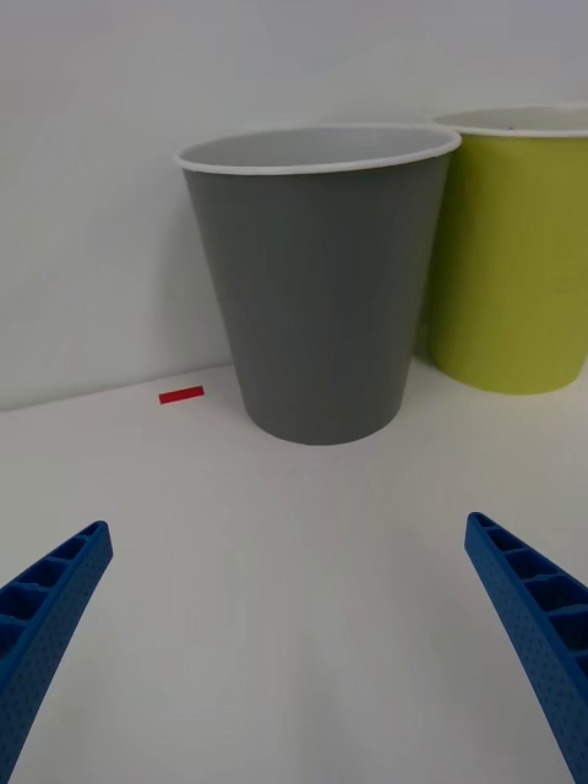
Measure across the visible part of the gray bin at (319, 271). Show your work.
True size ~ 28.5 cm
Edges: (317, 126), (343, 441)
Size in the image = sqrt((343 - 317)**2 + (441 - 126)**2) = 316 px
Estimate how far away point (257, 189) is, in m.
0.28
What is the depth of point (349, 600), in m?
0.29
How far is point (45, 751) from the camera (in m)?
0.24
